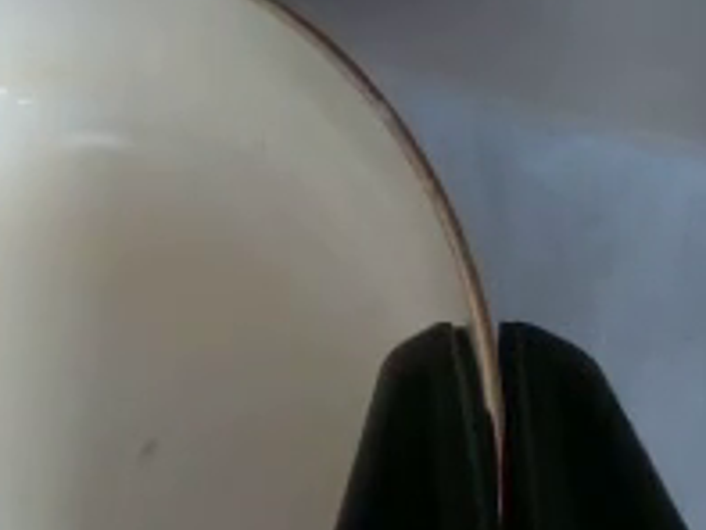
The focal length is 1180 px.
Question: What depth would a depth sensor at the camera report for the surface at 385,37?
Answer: about 0.665 metres

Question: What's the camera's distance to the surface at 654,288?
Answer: about 0.702 metres

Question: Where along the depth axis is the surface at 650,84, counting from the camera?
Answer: about 0.622 metres

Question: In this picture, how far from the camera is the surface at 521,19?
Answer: about 0.642 metres

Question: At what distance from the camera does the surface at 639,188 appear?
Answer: about 0.711 metres

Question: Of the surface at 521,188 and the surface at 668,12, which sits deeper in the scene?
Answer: the surface at 521,188

